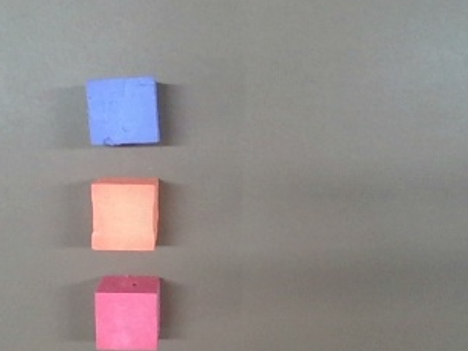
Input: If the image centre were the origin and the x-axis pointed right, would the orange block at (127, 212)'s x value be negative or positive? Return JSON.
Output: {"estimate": "negative"}
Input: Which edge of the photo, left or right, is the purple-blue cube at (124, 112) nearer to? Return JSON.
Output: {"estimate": "left"}
